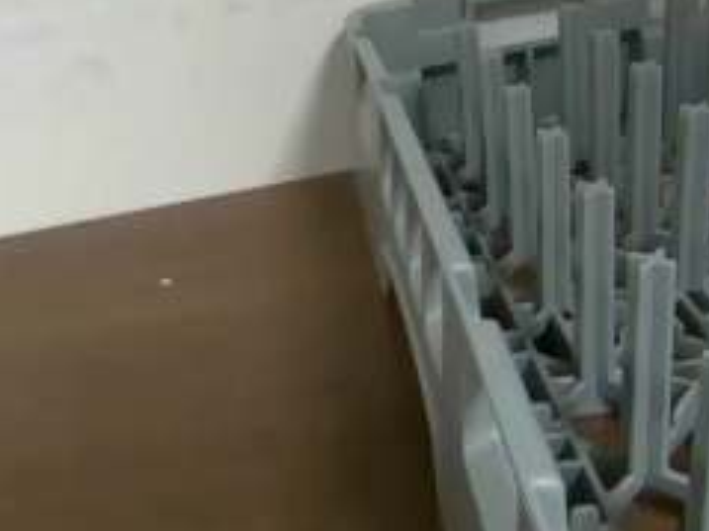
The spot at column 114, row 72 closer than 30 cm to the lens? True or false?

false

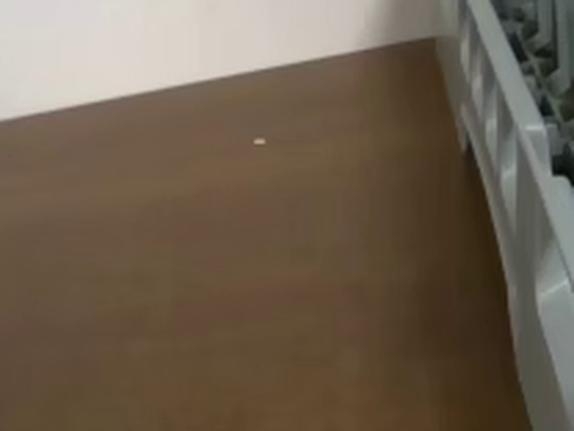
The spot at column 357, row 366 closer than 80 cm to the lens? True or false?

true

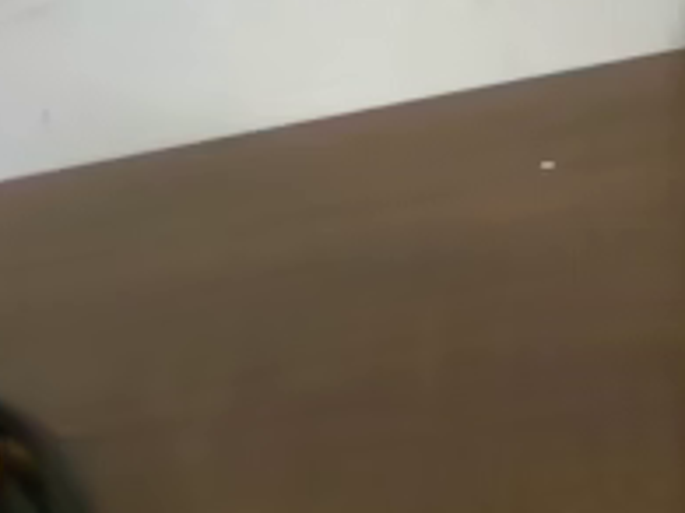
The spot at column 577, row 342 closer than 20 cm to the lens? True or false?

false

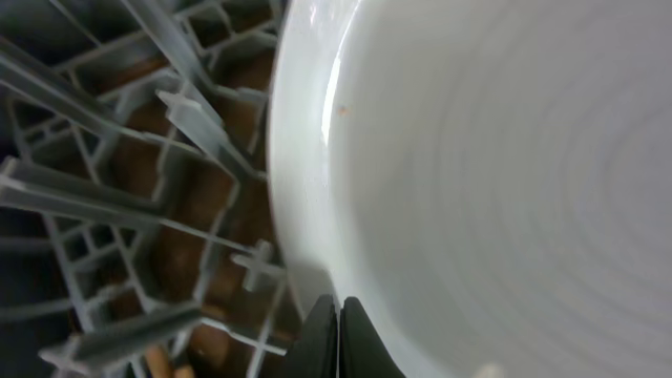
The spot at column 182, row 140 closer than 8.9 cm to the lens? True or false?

false

